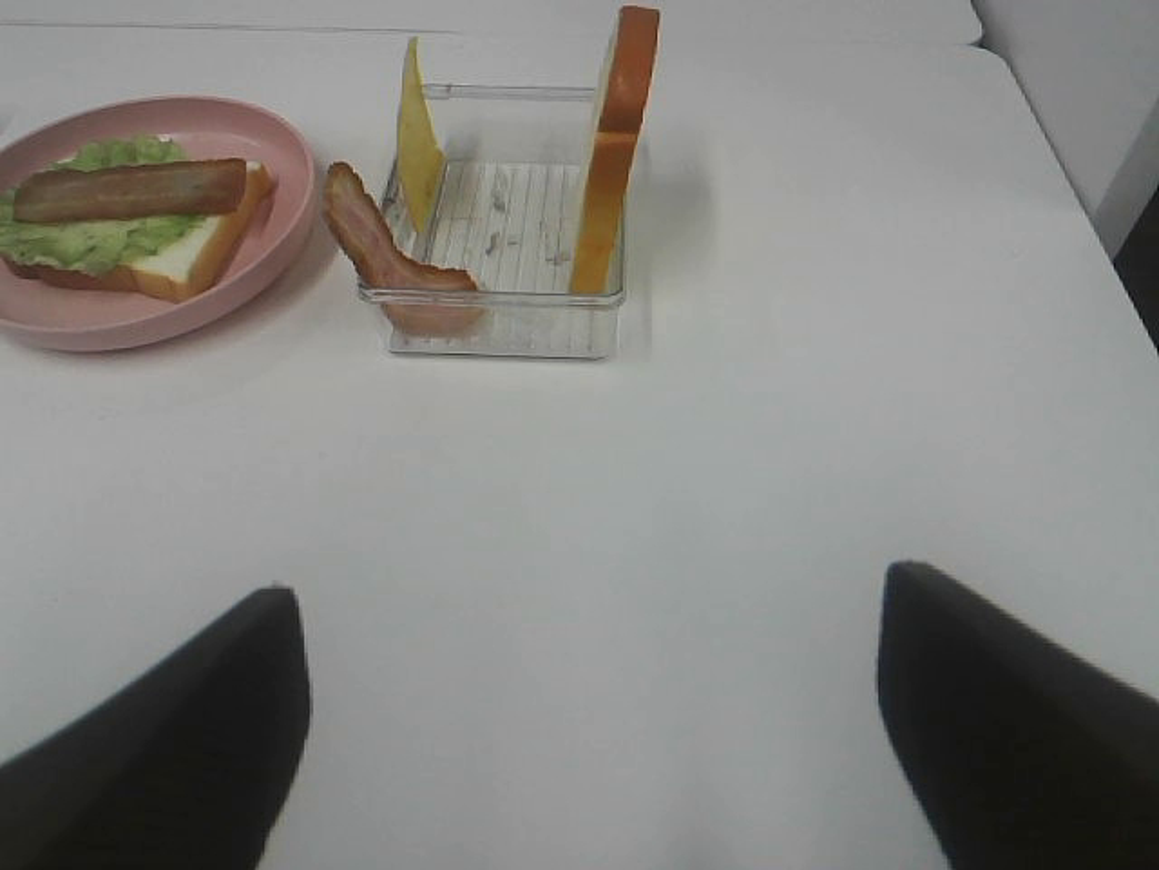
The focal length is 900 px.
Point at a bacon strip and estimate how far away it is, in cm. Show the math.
Position in the image: (187, 185)
Endpoints: (16, 197), (245, 184)
Size in pixels = √((245 − 16)² + (197 − 184)²) = 229 px
Real size ≈ 12.8 cm
Distance from the camera = focal length × real size ÷ size in pixels = 900 × 12.8 ÷ 229 = 50.3 cm
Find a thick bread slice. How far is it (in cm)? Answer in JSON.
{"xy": [625, 80], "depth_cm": 42.4}
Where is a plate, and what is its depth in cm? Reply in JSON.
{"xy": [42, 316], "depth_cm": 49.0}
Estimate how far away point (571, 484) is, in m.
0.424
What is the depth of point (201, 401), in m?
0.459
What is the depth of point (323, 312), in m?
0.500
